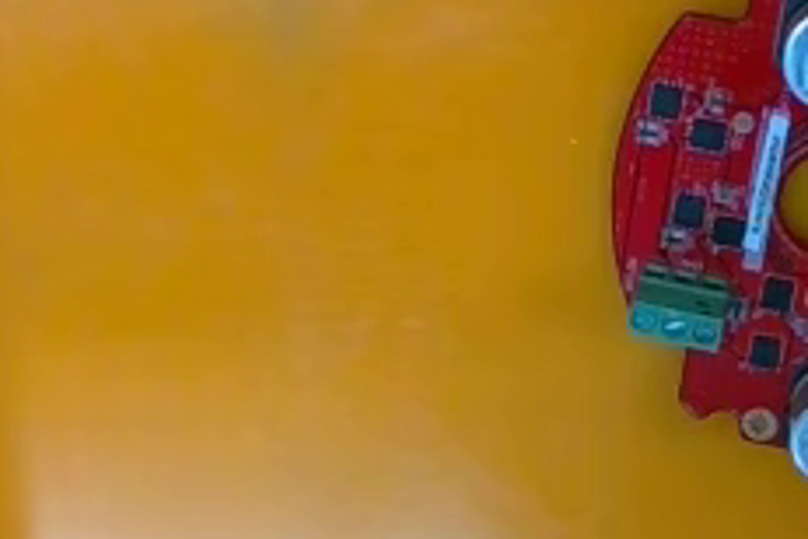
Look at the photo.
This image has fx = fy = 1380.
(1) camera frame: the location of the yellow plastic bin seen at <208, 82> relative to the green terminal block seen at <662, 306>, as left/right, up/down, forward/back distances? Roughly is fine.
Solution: 75 mm left, 37 mm up and 2 mm forward.
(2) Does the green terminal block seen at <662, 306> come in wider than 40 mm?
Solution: No.
